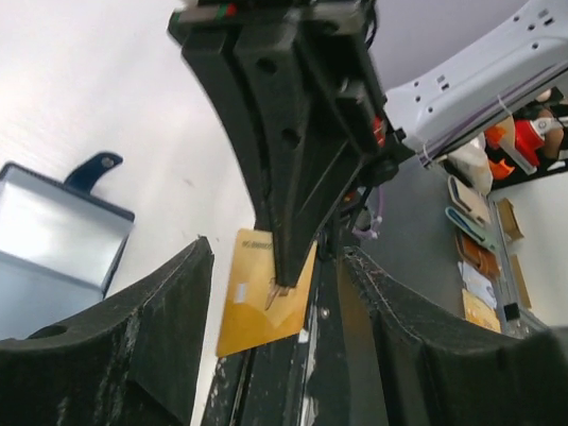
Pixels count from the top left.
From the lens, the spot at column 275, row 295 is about 8.1 inches away.
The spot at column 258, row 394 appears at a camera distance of 14.7 inches.
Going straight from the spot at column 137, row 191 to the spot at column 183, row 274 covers 11.9 inches.
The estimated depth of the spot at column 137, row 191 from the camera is 15.3 inches.
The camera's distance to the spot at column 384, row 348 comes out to 2.8 inches.
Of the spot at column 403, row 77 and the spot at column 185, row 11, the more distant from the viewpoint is the spot at column 403, row 77.
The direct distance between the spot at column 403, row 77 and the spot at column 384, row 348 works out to 30.2 inches.
